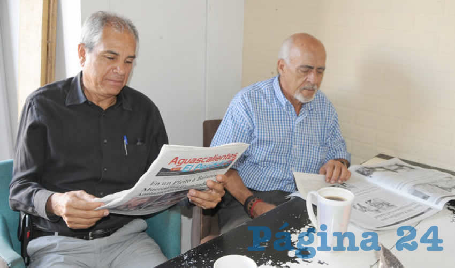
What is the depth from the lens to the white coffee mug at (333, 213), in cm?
112.3
